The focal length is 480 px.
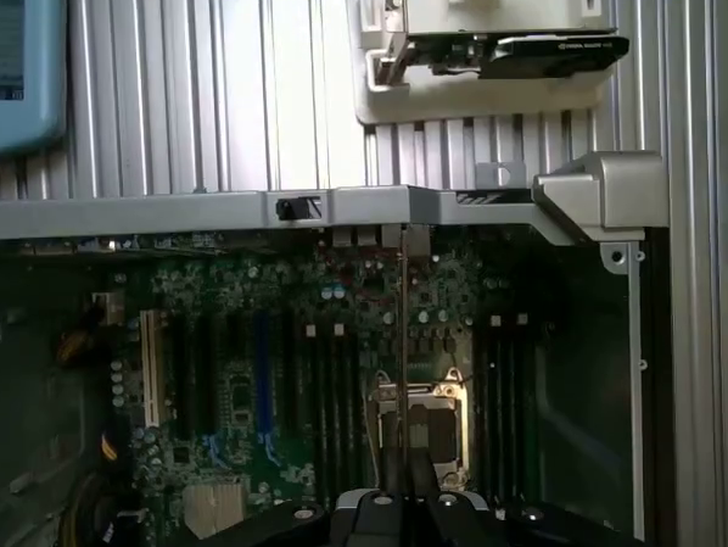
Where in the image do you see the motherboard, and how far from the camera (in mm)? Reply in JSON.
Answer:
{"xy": [255, 363], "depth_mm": 367}

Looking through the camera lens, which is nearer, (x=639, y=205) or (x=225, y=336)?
(x=639, y=205)

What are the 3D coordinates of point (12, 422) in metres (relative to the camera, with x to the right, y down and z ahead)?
(-0.200, 0.085, 0.271)

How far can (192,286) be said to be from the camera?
0.367 m

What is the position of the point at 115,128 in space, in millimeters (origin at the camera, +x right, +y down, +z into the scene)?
(-197, -115, 381)

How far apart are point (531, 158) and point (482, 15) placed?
0.392ft

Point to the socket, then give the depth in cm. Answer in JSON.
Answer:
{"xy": [430, 429], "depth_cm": 36.7}

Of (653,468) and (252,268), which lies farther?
(252,268)

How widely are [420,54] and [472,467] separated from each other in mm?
305

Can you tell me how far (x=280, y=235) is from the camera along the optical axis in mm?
284

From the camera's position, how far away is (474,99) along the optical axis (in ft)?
1.252

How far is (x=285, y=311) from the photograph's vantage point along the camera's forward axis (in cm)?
36.7

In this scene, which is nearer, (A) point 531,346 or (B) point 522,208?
(B) point 522,208

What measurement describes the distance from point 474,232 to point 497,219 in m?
0.136

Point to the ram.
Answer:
(403,327)

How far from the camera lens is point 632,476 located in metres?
0.221

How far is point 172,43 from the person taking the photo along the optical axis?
0.382m

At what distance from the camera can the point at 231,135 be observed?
1.258ft

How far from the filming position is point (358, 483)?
367 millimetres

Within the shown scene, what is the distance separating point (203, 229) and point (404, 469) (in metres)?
0.139
